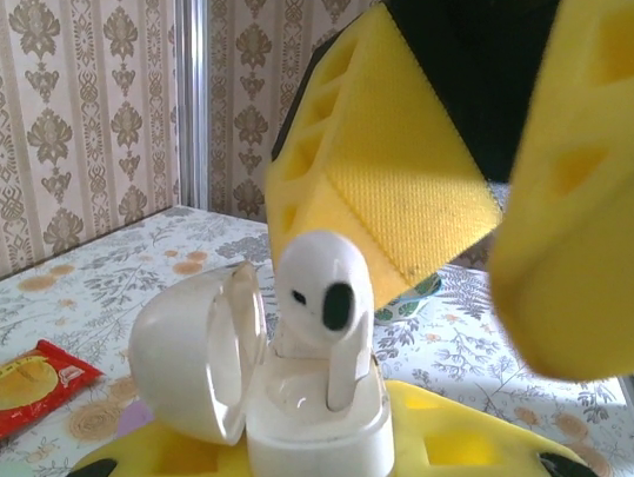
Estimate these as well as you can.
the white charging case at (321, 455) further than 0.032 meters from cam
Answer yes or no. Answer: Yes.
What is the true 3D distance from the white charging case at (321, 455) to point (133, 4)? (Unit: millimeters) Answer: Somewhere around 792 millimeters.
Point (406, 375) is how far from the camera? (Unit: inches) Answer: 18.0 inches, roughly.
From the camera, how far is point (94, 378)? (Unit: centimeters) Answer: The depth is 41.7 centimeters.
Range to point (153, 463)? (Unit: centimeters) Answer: 6.2 centimeters or so.
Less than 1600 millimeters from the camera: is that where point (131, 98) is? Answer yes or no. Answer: Yes.
